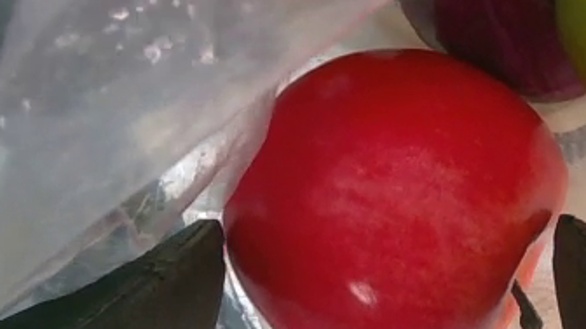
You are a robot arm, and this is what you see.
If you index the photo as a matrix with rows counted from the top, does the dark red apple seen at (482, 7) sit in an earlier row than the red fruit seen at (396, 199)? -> yes
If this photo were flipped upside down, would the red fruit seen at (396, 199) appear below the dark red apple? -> no
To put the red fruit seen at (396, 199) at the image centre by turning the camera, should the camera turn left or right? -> right
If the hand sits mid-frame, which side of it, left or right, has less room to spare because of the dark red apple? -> right
